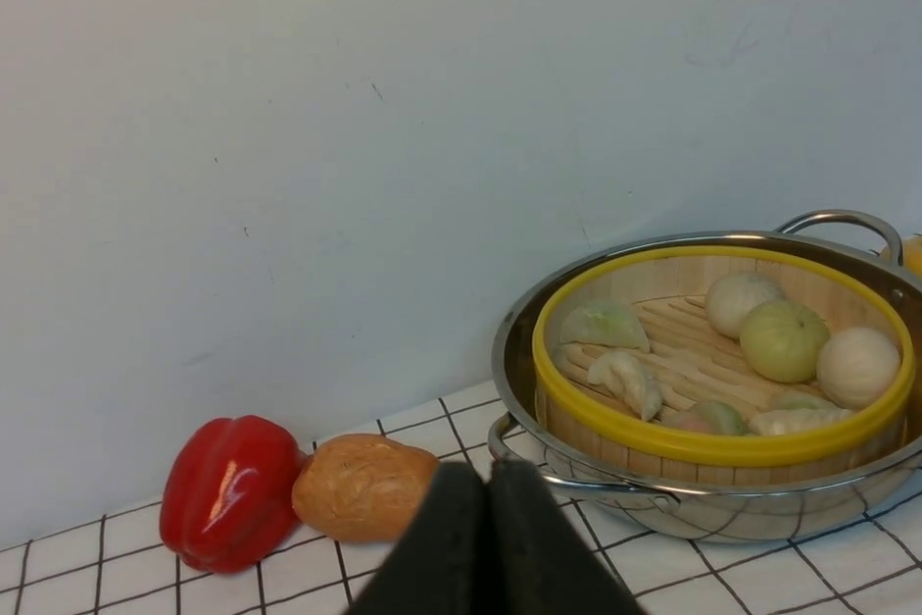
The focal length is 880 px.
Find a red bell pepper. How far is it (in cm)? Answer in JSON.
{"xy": [224, 518], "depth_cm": 51.1}
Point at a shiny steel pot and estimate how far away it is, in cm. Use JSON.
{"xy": [712, 513], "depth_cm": 45.7}
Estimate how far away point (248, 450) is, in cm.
52.2
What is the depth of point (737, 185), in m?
0.68
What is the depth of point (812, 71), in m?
0.66
